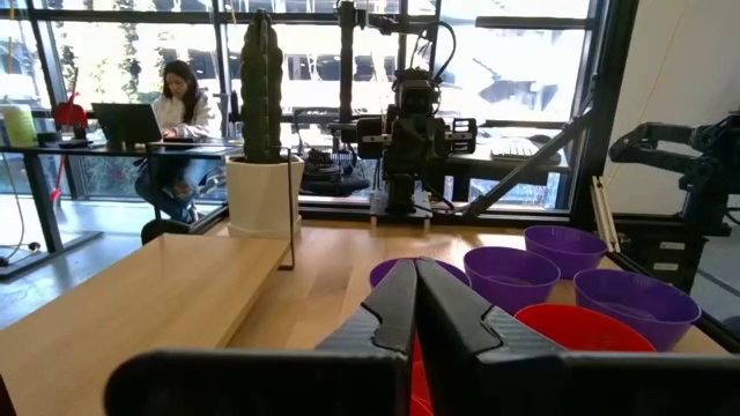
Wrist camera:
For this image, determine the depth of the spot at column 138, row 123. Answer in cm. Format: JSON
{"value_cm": 185.9}
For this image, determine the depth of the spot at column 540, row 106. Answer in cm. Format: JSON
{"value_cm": 300.1}
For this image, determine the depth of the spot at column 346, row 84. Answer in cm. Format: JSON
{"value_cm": 136.7}
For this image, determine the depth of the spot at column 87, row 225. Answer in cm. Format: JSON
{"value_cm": 255.9}
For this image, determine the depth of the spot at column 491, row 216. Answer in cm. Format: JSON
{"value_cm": 76.1}
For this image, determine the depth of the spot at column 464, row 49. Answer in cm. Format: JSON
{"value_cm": 292.2}
